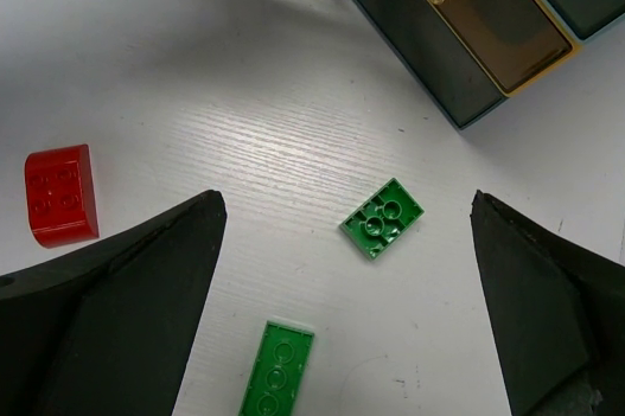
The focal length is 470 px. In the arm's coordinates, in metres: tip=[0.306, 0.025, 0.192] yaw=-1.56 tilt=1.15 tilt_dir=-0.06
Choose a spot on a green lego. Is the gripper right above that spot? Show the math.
Green lego: at (391, 210)
Spot straight below the gripper: (316, 239)
Error right in the image ~ 0.050 m
Error up in the image ~ 0.020 m
Image right, in the arm's axes = (cos(yaw), sin(yaw)) = (cos(-1.56), sin(-1.56)) = (0.011, -1.000)
Image up, in the arm's axes = (-sin(yaw), cos(yaw)) = (1.000, 0.011)
Move = error right * image right + error up * image up = 0.050 * (0.011, -1.000) + 0.020 * (1.000, 0.011) = (0.021, -0.050) m
Goal = tip + move = (0.306, 0.025) + (0.021, -0.050) = (0.327, -0.025) m
Distance to move = sqrt(0.021**2 + (-0.050)**2) = 0.054 m
Lined up (within 0.02 m)? 0.054 >= 0.02, so no
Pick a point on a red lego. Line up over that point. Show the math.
Red lego: at (56, 174)
Spot straight below the gripper: (316, 239)
Error right in the image ~ -0.163 m
Error up in the image ~ 0.035 m
Image right, in the arm's axes = (cos(yaw), sin(yaw)) = (cos(-1.56), sin(-1.56)) = (0.011, -1.000)
Image up, in the arm's axes = (-sin(yaw), cos(yaw)) = (1.000, 0.011)
Move = error right * image right + error up * image up = -0.163 * (0.011, -1.000) + 0.035 * (1.000, 0.011) = (0.033, 0.163) m
Goal = tip + move = (0.306, 0.025) + (0.033, 0.163) = (0.339, 0.188) m
Distance to move = sqrt(0.033**2 + 0.163**2) = 0.166 m
Lined up before the move (within 0.02 m)? 0.166 >= 0.02, so no
